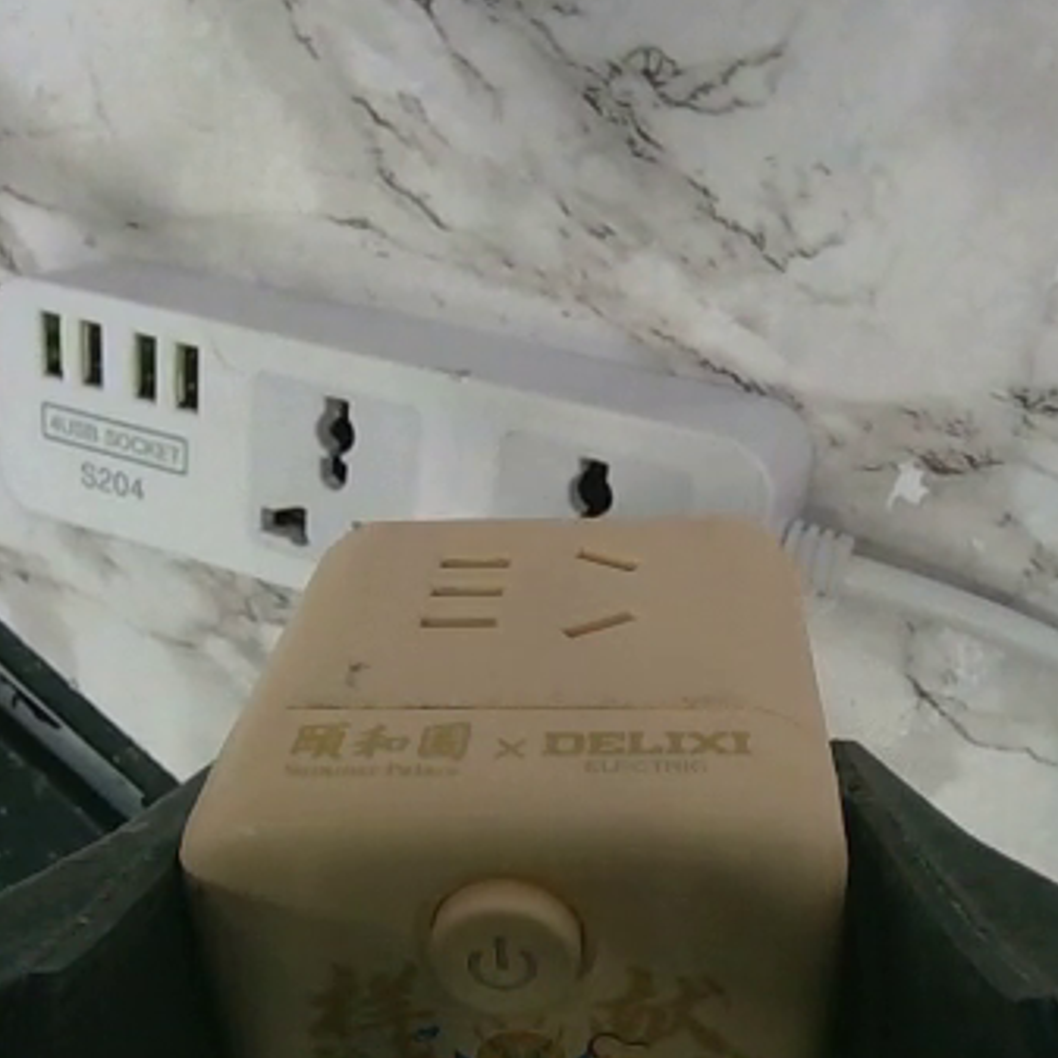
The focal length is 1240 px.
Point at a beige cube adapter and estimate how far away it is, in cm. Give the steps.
Position in the image: (513, 855)
Endpoints: (189, 877), (842, 877)
Size in the image = 842 − 189 = 653 px
Actual size ≈ 5.2 cm
Distance = focal length × actual size / size in the image = 1240 × 5.2 / 653 = 9.9 cm
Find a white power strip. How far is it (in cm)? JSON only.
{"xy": [211, 422], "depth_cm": 23.0}
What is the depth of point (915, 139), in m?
0.202
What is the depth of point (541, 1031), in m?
0.105
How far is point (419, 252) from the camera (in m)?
0.237
